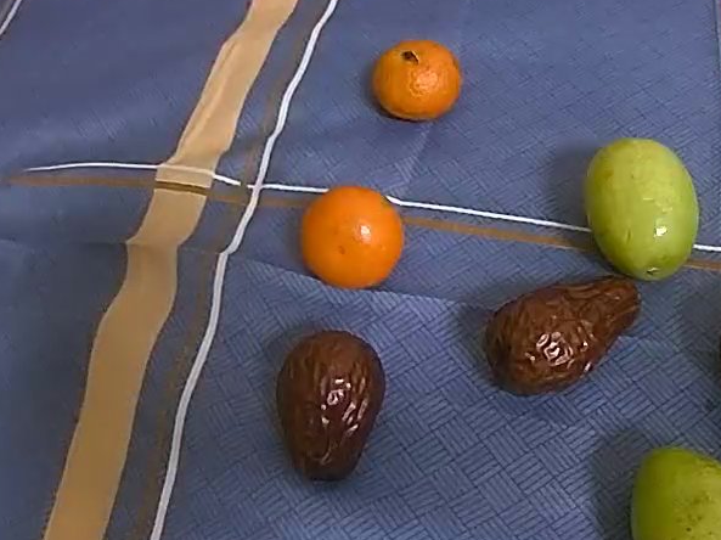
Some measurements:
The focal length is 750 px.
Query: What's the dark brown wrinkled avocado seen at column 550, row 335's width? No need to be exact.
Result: 3 cm
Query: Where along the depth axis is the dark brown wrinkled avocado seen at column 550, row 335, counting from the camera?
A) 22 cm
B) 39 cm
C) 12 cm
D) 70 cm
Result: A) 22 cm
